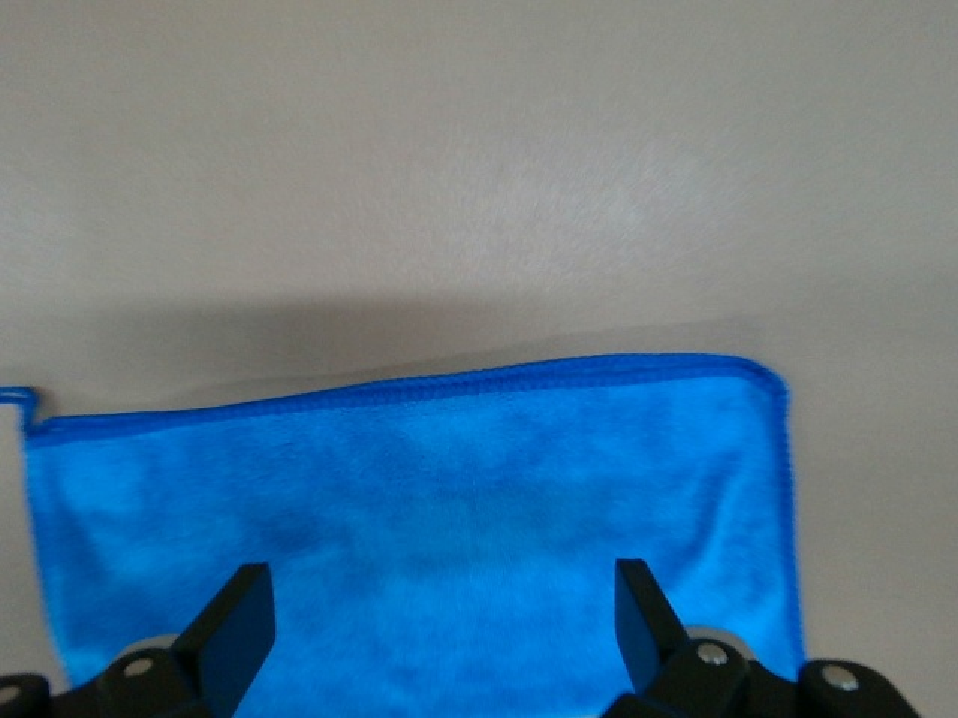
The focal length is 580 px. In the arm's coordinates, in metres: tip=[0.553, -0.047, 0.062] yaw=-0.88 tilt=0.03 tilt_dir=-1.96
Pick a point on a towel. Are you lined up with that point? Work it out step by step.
Towel: pixel (440, 522)
Where the gripper would land: (450, 499)
Offset right in the image ~ -0.004 m
Offset up in the image ~ -0.010 m
Image right, in the arm's axes = (cos(yaw), sin(yaw)) = (cos(-0.88), sin(-0.88)) = (0.637, -0.771)
Image up, in the arm's axes = (-sin(yaw), cos(yaw)) = (0.771, 0.637)
Move = offset right * image right + offset up * image up = -0.004 * (0.637, -0.771) + (-0.010) * (0.771, 0.637) = (-0.010, -0.003) m
Target = tip + move = (0.553, -0.047) + (-0.010, -0.003) = (0.543, -0.050) m
Distance to move = sqrt((-0.010)**2 + (-0.003)**2) = 0.010 m
Lined up (within 0.02 m)? 0.010 < 0.02, so yes
